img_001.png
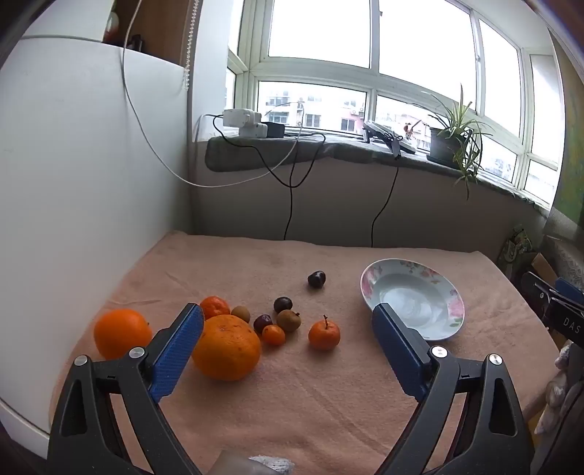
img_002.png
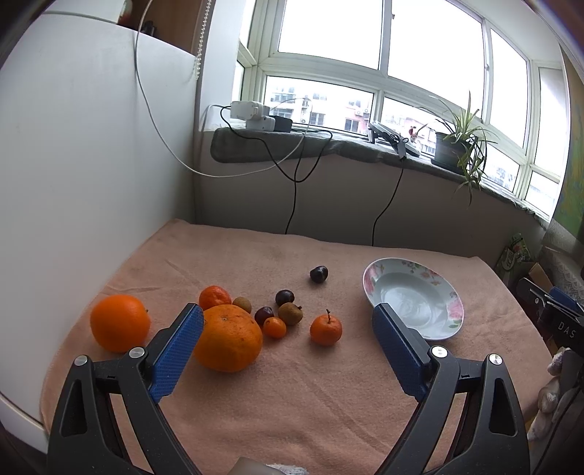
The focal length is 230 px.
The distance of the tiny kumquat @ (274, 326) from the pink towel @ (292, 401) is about 0.089 m.
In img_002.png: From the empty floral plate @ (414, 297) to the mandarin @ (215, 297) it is 0.306 m.
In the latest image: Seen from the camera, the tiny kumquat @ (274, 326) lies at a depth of 0.242 m.
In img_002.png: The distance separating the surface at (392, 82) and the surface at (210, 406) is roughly 1.528 m.
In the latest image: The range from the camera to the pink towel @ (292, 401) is 0.178 m.
